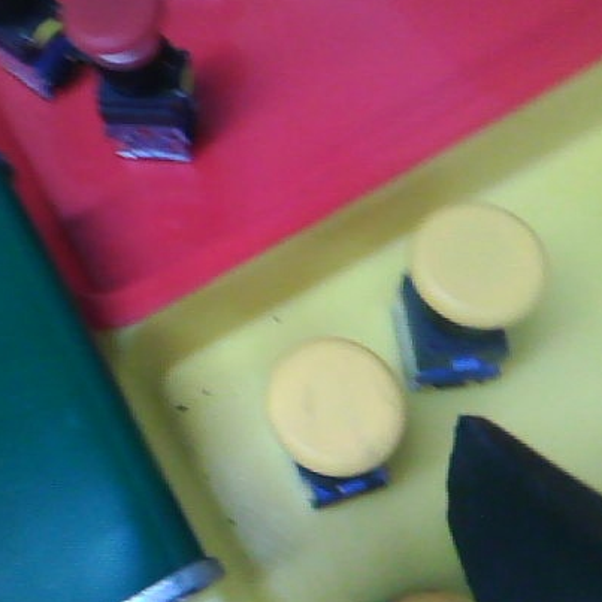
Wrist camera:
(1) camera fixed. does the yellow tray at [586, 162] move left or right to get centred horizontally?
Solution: Left.
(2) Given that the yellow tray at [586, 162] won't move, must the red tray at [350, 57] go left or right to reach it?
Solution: Right.
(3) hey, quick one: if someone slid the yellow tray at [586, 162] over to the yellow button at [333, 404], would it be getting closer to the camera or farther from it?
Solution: Closer.
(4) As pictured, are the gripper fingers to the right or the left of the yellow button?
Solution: Left.
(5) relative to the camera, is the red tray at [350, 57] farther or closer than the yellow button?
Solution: Farther.
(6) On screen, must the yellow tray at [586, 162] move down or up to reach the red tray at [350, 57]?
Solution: Up.
